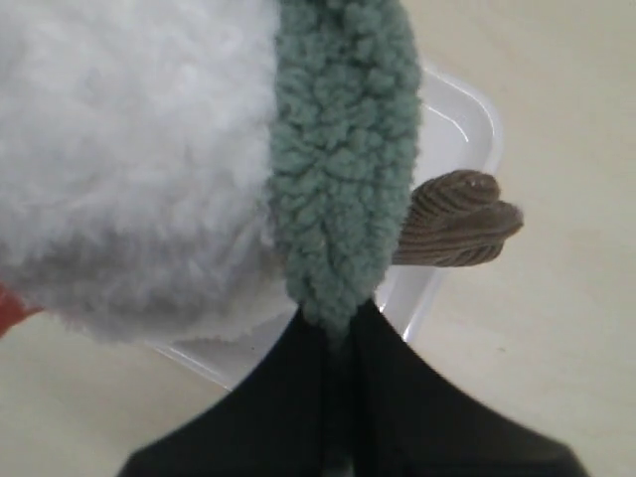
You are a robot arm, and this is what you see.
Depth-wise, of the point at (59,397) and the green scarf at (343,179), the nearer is the green scarf at (343,179).
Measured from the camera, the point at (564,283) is 26.6 centimetres away.
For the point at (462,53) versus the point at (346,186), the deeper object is the point at (462,53).
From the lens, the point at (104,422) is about 23.6 centimetres away.
